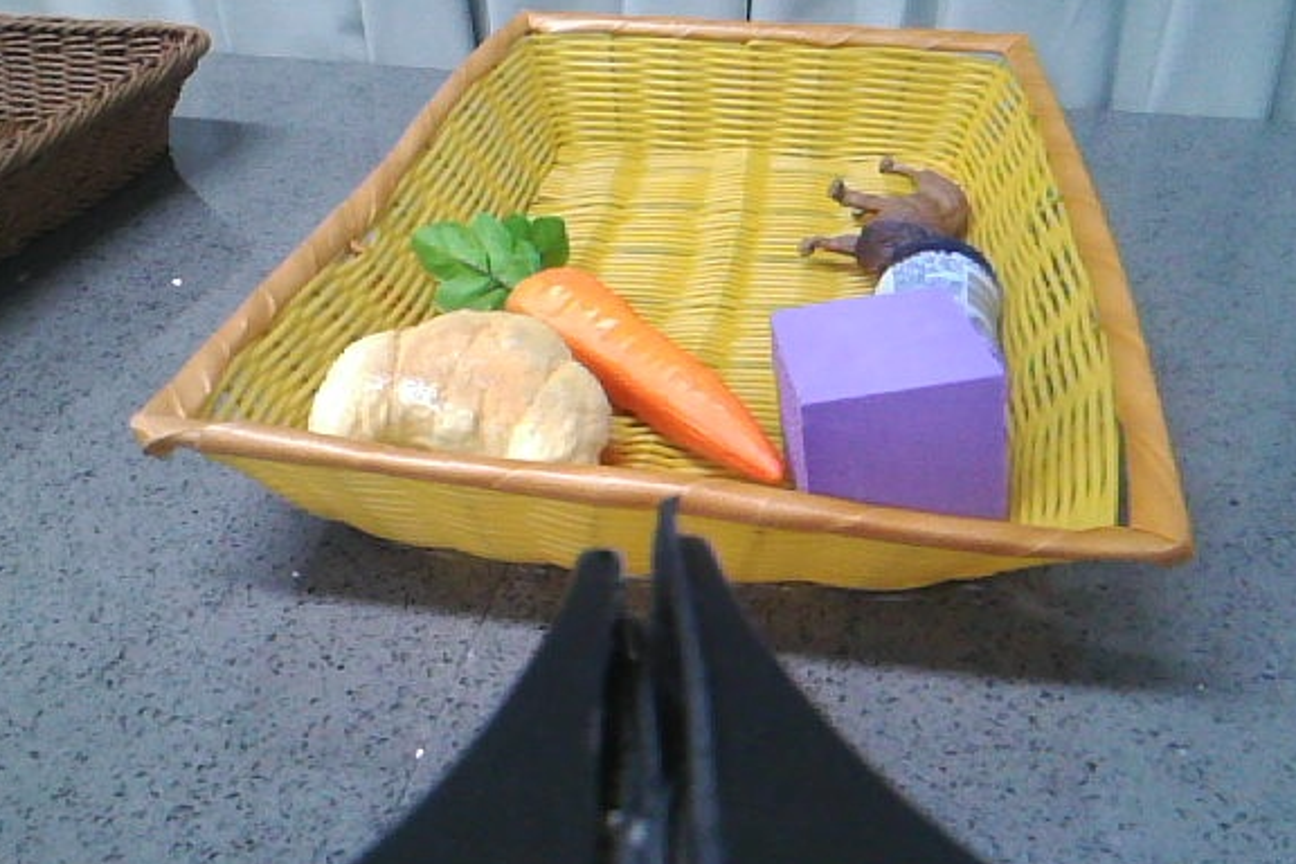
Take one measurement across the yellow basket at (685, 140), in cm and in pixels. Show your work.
True size ≈ 30.0 cm
Edges: (266, 279), (1136, 321)
Size in the image = √((1136 - 266)² + (321 - 279)²) = 871 px
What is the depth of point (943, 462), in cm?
33.0
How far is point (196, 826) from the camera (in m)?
0.286
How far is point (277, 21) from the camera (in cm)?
82.4
